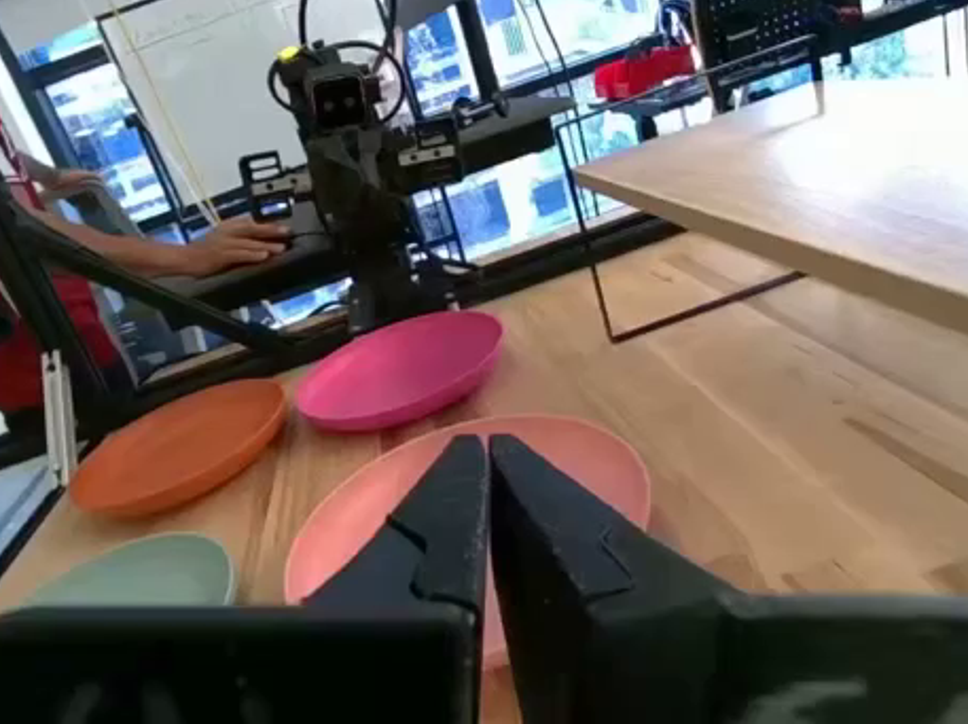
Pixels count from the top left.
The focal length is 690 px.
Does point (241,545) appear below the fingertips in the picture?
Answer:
Yes.
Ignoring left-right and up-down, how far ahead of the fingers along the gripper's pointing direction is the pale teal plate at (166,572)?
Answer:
The pale teal plate at (166,572) is 11.0 inches ahead.
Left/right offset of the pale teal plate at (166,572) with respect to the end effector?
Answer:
Just about 7.2 inches left.
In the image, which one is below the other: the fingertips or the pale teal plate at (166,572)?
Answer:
The pale teal plate at (166,572) appears below the fingertips in the image.
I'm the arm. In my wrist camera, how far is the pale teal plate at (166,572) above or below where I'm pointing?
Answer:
Moving 9.8 inches down aligns it.
